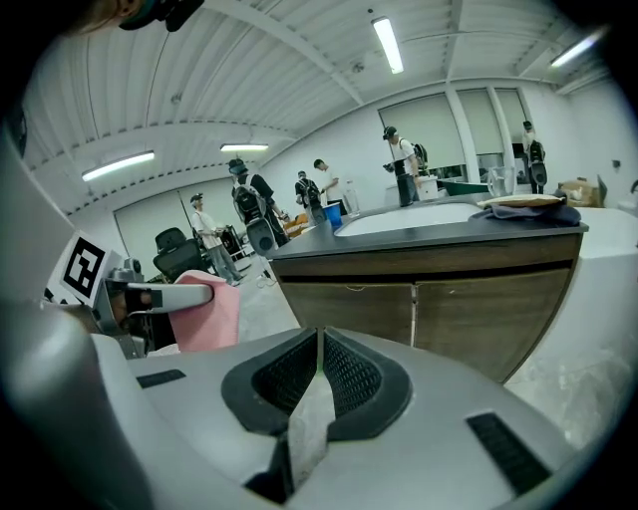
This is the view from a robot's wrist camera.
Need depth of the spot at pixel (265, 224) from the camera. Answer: Approximately 165.9 cm.
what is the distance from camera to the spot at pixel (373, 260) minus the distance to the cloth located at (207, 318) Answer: Approximately 13.2 cm.
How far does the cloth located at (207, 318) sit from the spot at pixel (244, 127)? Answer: Approximately 368.6 cm.
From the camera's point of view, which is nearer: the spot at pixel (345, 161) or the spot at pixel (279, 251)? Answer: The spot at pixel (279, 251).
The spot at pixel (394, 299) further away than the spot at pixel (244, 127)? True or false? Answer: False.
